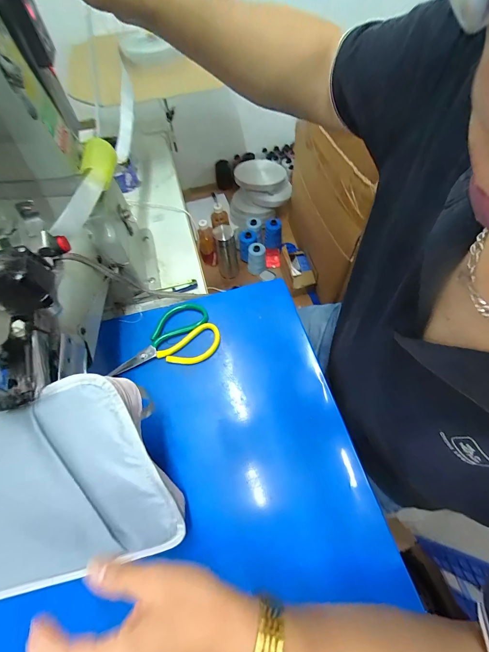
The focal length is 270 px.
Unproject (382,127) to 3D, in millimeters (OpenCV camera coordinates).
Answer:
(144, -208, 292)

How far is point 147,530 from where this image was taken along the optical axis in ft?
0.998

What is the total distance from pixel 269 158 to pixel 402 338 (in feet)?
3.802

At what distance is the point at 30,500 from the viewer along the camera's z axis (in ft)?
0.923

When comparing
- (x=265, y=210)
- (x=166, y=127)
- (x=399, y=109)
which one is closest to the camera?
(x=399, y=109)

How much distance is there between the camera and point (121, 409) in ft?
0.871

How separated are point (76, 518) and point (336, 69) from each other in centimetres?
56.2

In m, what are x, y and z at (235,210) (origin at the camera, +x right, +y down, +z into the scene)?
(-0.038, -0.466, 1.117)

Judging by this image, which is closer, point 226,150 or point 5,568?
point 5,568

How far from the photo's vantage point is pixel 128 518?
0.294m

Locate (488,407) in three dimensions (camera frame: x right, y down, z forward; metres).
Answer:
(0.147, 0.049, 0.167)

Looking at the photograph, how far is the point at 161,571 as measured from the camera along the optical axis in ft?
0.727

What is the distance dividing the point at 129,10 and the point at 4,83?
5.88 inches

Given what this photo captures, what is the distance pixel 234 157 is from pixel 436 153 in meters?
1.230

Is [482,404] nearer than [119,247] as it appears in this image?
Yes

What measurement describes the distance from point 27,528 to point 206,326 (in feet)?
1.061

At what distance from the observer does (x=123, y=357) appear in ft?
1.468

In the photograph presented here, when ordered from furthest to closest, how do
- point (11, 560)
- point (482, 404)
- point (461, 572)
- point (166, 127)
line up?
1. point (166, 127)
2. point (461, 572)
3. point (11, 560)
4. point (482, 404)

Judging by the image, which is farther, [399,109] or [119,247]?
[119,247]

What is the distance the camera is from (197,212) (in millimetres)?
1384

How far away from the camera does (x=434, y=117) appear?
232 mm

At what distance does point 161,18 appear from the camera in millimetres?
303

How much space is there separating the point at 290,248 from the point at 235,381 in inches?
30.65
